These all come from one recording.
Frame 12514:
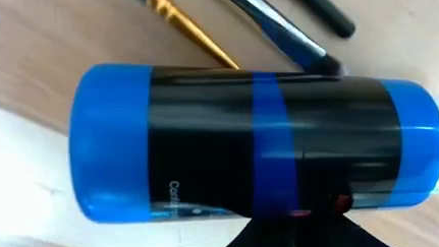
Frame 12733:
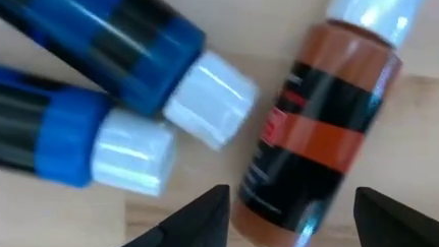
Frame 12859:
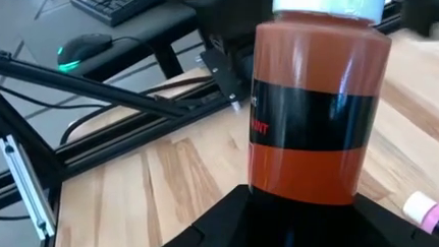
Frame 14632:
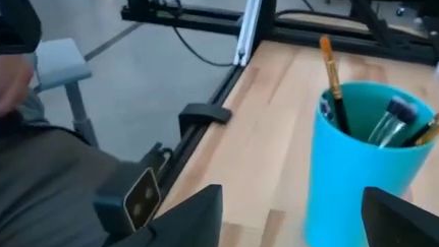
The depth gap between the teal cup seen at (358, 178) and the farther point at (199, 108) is 22.6 centimetres.
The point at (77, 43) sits 262.8 centimetres from the camera.
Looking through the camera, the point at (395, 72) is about 50.9 centimetres away.
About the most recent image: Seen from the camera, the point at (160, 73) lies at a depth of 224.5 centimetres.
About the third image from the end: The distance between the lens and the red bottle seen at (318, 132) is 10.2 centimetres.
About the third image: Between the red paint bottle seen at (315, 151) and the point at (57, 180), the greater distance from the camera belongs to the point at (57, 180).
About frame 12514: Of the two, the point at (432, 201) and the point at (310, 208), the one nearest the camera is the point at (310, 208).
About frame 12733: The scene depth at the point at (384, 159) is 13.1 centimetres.
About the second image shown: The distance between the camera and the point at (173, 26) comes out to 10.3 centimetres.
